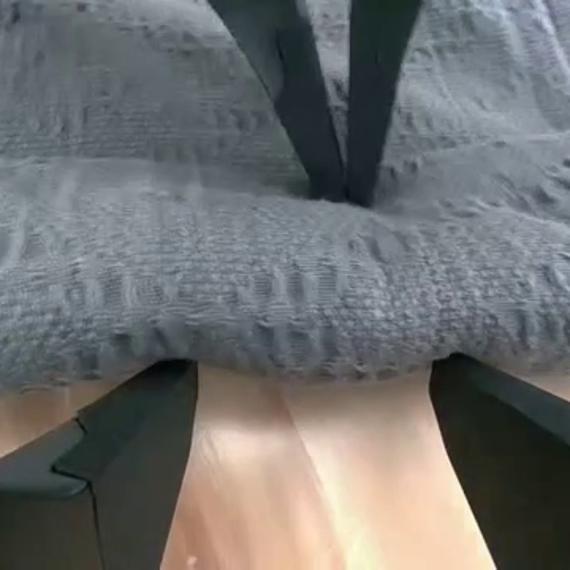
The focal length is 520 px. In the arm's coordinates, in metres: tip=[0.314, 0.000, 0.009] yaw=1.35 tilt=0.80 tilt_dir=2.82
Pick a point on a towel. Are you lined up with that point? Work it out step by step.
Towel: at (244, 301)
Spot straight below the gripper: (325, 374)
Gap right in the picture ≈ -0.018 m
Gap up in the picture ≈ 0.006 m
Picture right, in the arm's axes = (cos(yaw), sin(yaw)) = (cos(1.35), sin(1.35)) = (0.219, 0.976)
Picture up, in the arm's axes = (-sin(yaw), cos(yaw)) = (-0.976, 0.219)
Move = gap right × picture right + gap up × picture up = -0.018 × (0.219, 0.976) + 0.006 × (-0.976, 0.219) = (-0.010, -0.016) m
Goal = tip + move = (0.314, 0.000) + (-0.010, -0.016) = (0.304, -0.016) m
Distance to move = √((-0.010)² + (-0.016)²) = 0.019 m
Lined up (within 0.02 m)? 0.019 < 0.02, so yes
